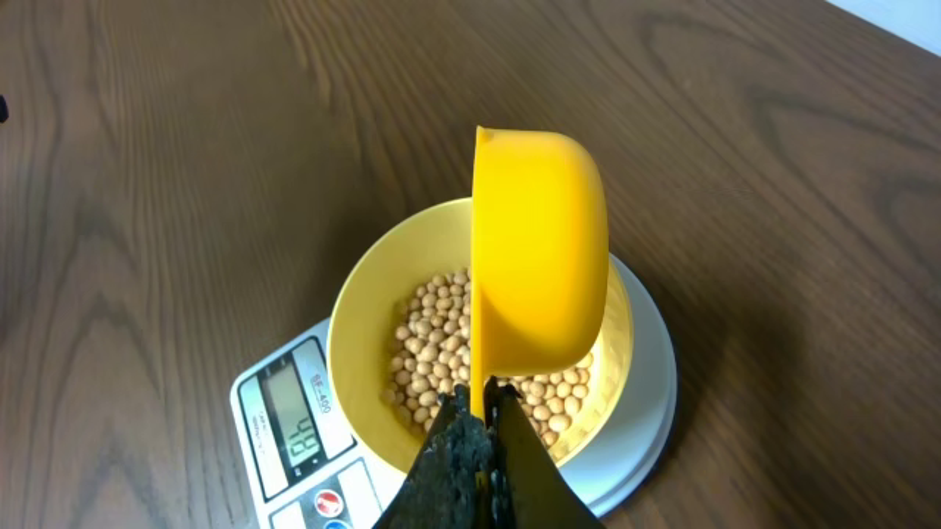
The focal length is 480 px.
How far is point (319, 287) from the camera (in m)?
0.308
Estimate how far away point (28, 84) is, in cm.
51.1
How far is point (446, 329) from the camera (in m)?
0.219
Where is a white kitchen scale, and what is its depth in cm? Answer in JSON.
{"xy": [325, 487], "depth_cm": 22.8}
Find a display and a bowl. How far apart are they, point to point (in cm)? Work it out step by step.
Display: pixel (302, 445), depth ≈ 24.1 cm
Bowl: pixel (422, 249), depth ≈ 22.4 cm
Offset across the image ≈ 11.8 cm
Depth offset = 24.1 − 22.4 = 1.7 cm
Distance = √(offset across the image² + depth offset²) = √(11.8² + 1.7²) = 11.9 cm
